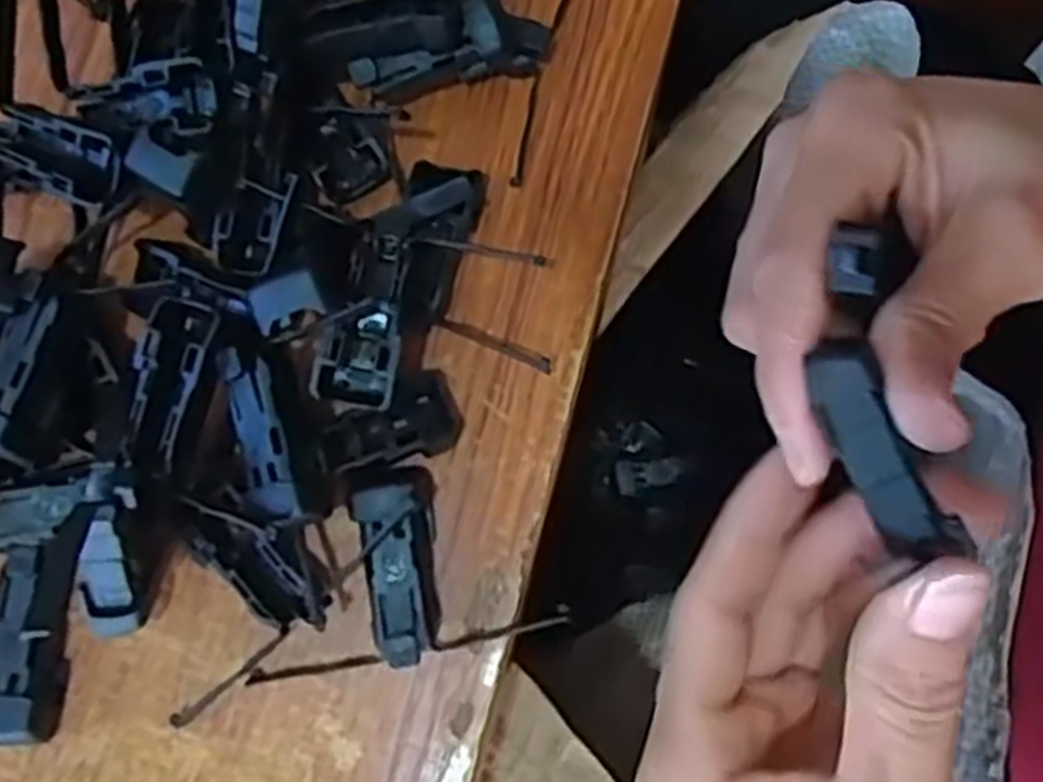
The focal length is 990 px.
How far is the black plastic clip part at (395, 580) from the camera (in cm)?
26.5
